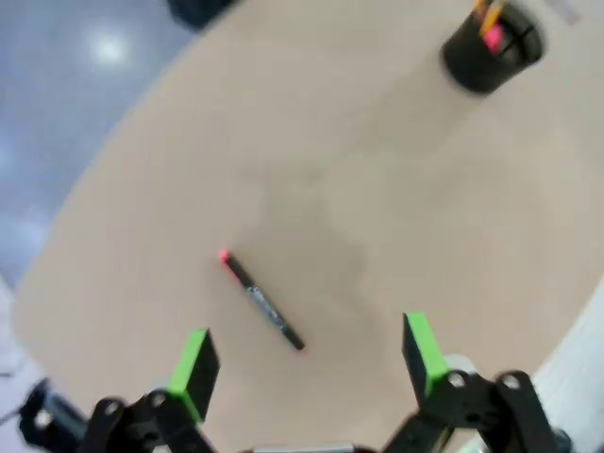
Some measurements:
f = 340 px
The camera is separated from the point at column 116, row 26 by 1231 millimetres.
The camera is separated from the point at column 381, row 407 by 362 millimetres.
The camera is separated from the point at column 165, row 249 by 350 millimetres.
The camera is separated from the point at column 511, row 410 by 76 millimetres.
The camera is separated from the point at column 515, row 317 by 354 millimetres.
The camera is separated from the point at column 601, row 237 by 347 millimetres.
